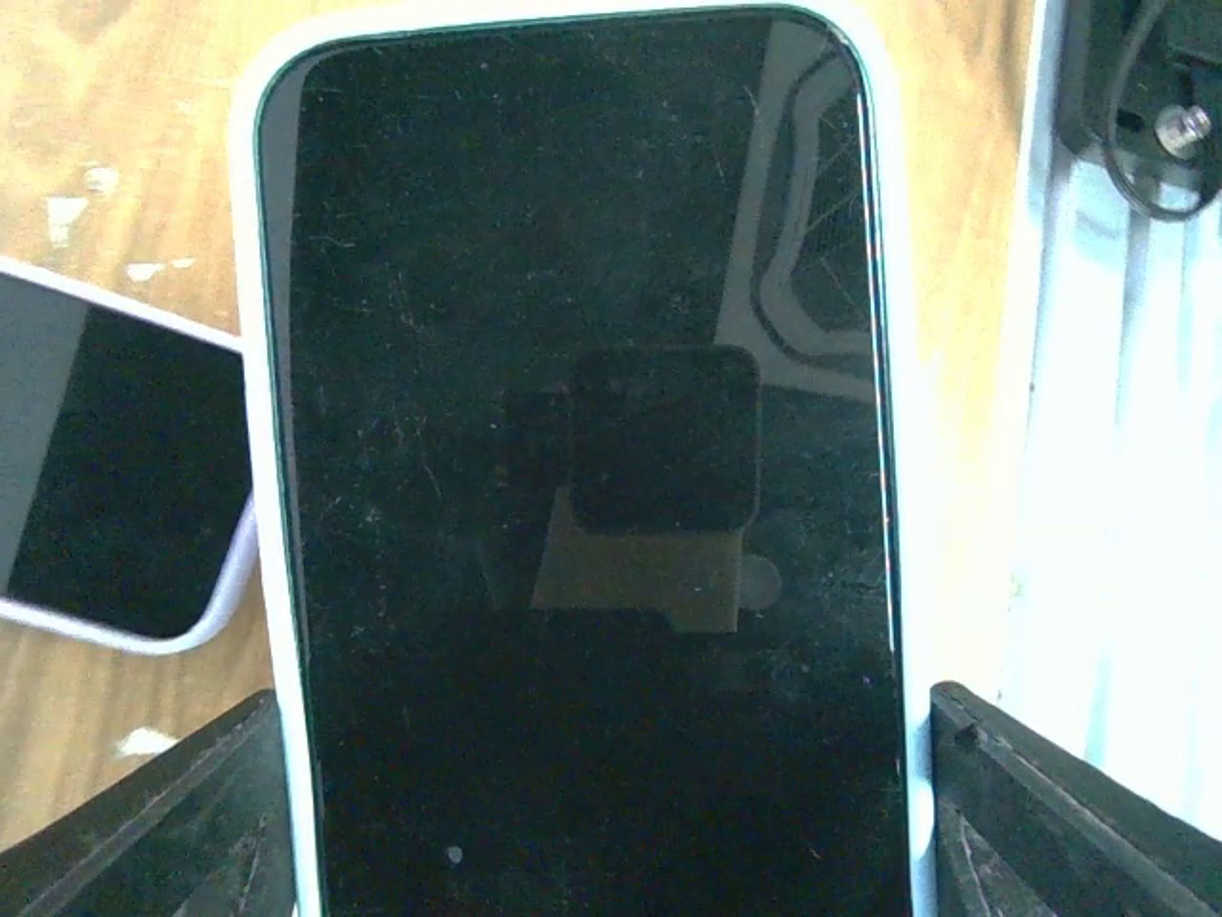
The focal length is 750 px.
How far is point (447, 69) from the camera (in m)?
0.08
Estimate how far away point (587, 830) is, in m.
0.08
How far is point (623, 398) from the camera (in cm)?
8.4
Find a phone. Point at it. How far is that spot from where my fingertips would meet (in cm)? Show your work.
Where the fingertips would meet: pixel (614, 735), depth: about 9.5 cm
Phone: pixel (128, 543), depth: about 17.1 cm
Forward = object depth - fingertip depth = 17.1 - 9.5 = 7.6 cm
Right of the fingertips: about -11.1 cm
Down from the fingertips: about -1.6 cm
Total distance = sqrt(forward^2 + right^2 + down^2) = sqrt(7.6^2 + (-11.1)^2 + (-1.6)^2) = 13.5 cm
